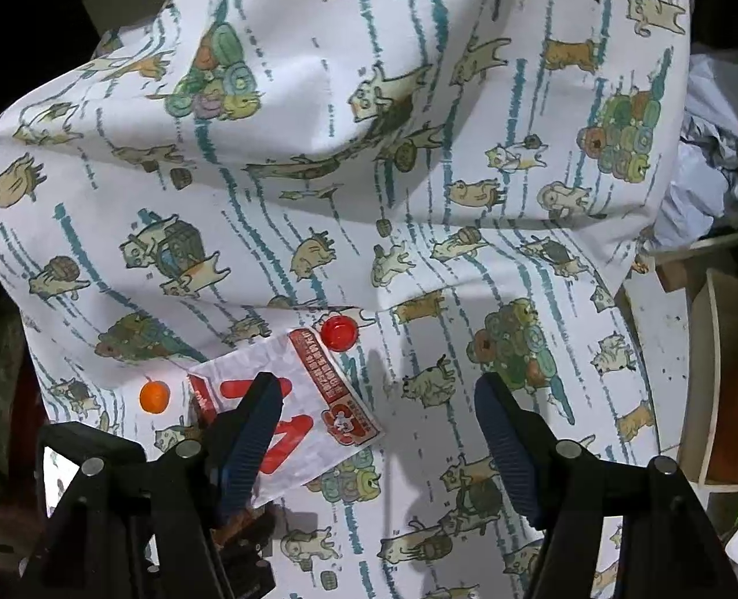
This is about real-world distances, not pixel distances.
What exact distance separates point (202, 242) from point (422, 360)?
179 mm

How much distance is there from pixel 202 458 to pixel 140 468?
0.019m

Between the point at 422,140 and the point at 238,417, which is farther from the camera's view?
the point at 422,140

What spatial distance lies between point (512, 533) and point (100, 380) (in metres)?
0.374

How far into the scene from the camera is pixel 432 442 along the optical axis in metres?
0.241

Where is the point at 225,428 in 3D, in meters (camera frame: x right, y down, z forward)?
(-0.039, 0.035, 0.087)

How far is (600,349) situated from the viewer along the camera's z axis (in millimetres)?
241

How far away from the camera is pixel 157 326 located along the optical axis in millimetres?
222

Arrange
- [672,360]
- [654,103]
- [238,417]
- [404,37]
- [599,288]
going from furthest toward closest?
[672,360] > [599,288] > [654,103] > [404,37] > [238,417]

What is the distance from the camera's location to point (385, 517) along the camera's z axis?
0.221m

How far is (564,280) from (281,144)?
0.788 feet

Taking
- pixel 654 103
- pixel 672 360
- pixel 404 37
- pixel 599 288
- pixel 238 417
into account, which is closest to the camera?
pixel 238 417

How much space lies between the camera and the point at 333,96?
143 mm

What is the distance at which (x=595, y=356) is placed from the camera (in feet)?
0.787

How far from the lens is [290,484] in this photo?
0.224 meters

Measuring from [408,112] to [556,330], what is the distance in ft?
0.660

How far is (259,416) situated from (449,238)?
0.235m

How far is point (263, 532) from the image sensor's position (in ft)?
0.673

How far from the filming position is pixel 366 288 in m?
0.277

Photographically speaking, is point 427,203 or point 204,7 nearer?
point 204,7

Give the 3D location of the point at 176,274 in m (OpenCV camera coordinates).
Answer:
(-0.109, -0.013, 0.181)

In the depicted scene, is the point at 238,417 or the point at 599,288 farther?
the point at 599,288

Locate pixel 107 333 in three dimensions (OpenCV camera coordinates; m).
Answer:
(-0.181, 0.026, 0.197)
